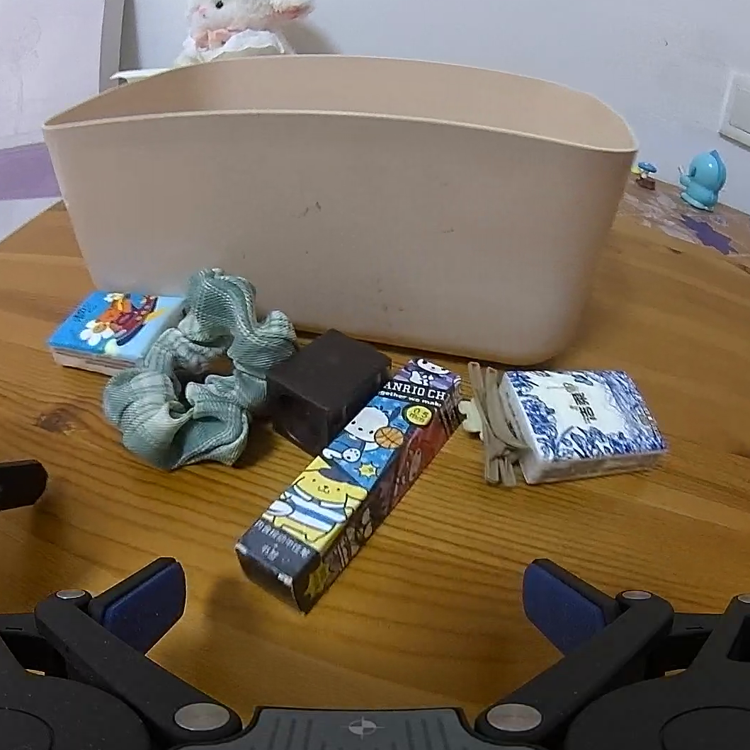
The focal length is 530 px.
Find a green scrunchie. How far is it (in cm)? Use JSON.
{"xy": [195, 391], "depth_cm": 20.2}
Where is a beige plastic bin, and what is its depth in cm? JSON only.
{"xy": [344, 207], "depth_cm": 19.3}
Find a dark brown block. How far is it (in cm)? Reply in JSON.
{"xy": [326, 391], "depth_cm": 19.4}
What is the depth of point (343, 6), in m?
0.476
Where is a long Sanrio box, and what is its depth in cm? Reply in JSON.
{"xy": [358, 483], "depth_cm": 17.6}
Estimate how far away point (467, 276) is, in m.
0.208
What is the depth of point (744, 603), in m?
0.077
